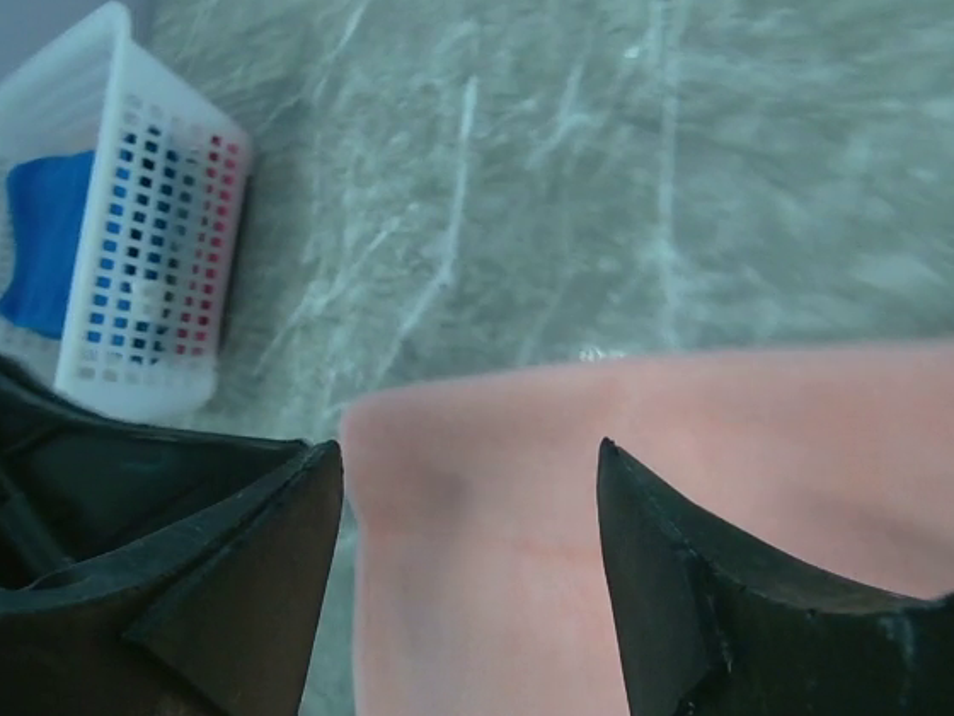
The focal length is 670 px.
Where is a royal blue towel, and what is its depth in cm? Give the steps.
Location: (46, 190)
Edges: (23, 326), (52, 158)
Size in the image = √((52 - 23)² + (326 - 158)²) = 170 px
True size ≈ 14.2 cm
Distance = focal length · true size / size in the image = 670 · 14.2 / 170 = 56.0 cm
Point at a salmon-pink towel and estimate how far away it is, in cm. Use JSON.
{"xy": [864, 457], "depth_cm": 19.2}
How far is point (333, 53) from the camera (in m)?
0.410
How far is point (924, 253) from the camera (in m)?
0.188
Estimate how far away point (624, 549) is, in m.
0.115
